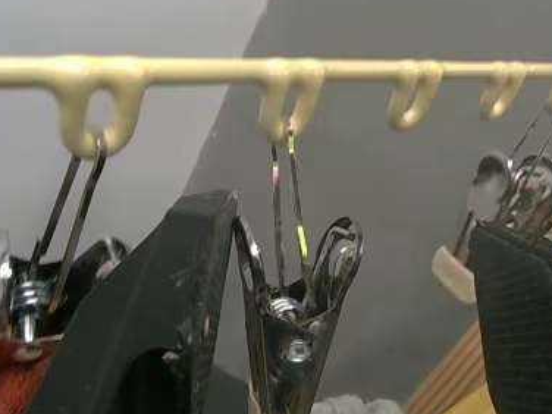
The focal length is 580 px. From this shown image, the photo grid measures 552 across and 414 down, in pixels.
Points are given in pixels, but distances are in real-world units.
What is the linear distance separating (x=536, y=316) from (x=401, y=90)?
87mm

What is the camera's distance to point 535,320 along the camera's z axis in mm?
76

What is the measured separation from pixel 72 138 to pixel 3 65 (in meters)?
0.028

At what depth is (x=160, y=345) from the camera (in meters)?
0.065

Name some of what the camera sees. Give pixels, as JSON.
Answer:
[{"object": "metal clip", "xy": [298, 348]}]

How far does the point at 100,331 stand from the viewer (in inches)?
2.65

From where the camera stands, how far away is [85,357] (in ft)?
0.212

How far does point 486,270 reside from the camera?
3.71 inches

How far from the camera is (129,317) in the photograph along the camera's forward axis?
6.8 centimetres

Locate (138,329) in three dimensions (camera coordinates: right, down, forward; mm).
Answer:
(-15, 14, 66)

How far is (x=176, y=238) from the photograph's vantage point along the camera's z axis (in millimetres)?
82

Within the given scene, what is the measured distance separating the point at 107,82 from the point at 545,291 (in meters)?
0.083

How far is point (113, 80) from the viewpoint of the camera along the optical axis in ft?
0.361

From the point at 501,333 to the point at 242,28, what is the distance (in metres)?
0.885

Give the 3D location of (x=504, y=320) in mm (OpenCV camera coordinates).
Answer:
(35, 17, 85)

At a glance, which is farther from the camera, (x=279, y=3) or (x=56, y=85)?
(x=279, y=3)

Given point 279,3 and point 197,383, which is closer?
point 197,383
